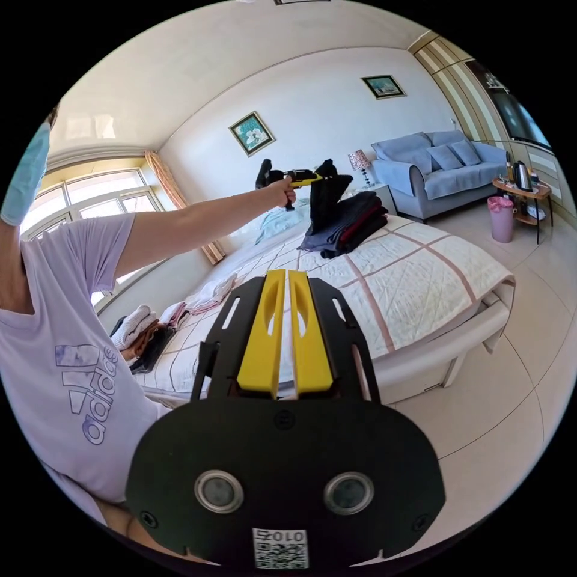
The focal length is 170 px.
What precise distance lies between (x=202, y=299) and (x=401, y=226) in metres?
1.048

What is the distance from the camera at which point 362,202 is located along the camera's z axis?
1.841 ft

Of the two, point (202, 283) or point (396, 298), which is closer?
point (396, 298)

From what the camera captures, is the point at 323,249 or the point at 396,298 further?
the point at 323,249

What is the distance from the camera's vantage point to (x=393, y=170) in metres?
1.321

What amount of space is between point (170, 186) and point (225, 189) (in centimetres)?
92.3

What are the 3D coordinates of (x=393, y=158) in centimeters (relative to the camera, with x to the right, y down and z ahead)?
(129.4, -166.3, 142.5)

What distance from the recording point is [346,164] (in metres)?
1.912

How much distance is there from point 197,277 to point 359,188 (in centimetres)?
264.5

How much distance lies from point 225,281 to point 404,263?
0.890 m

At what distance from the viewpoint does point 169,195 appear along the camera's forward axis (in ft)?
6.510

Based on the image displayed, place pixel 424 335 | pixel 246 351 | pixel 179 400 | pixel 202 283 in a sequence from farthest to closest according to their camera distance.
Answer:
1. pixel 202 283
2. pixel 179 400
3. pixel 424 335
4. pixel 246 351

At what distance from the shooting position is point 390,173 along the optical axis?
1.424 m

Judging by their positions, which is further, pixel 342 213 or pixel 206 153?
pixel 206 153

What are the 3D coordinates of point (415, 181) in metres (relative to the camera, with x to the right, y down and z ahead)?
(1.251, -1.108, 1.143)

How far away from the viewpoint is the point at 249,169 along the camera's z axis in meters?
2.104

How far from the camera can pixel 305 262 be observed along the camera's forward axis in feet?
2.303

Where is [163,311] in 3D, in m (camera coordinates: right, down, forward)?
(-1.385, 0.190, 1.555)

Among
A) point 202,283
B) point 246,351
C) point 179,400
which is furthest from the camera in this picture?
point 202,283

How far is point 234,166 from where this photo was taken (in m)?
2.073

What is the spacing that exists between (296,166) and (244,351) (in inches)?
106.81

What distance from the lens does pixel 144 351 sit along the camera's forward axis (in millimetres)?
680

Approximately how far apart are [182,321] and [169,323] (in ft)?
0.328
